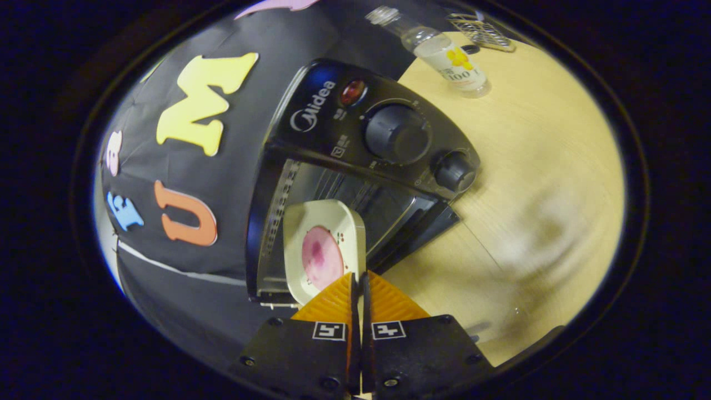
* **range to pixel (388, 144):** 7.9 centimeters
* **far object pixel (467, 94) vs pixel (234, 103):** pixel (234, 103)
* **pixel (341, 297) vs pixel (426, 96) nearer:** pixel (341, 297)
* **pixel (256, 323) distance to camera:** 60.4 centimeters
